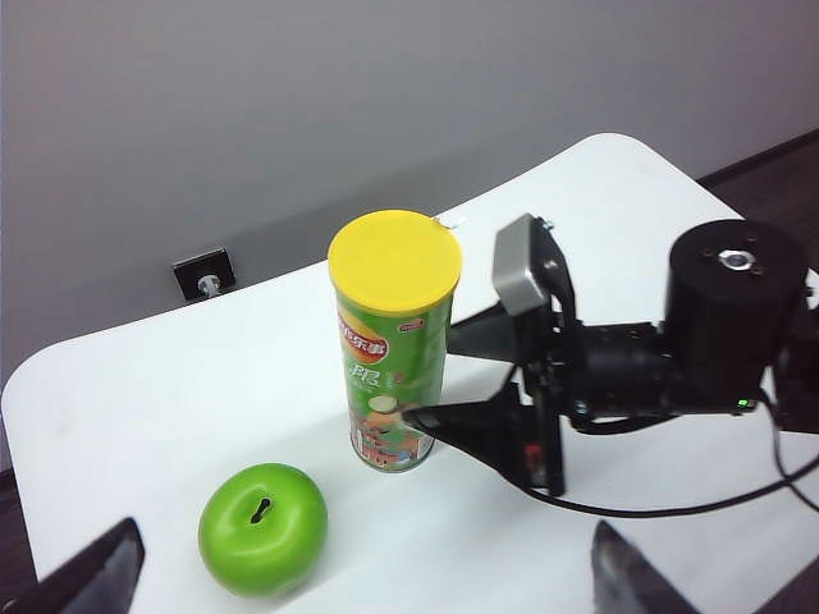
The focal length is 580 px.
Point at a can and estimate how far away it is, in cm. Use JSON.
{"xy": [393, 261], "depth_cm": 30.2}
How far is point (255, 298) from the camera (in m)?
0.548
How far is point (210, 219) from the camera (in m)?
0.901
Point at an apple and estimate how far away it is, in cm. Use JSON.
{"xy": [262, 525], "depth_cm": 35.3}
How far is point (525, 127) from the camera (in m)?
1.119
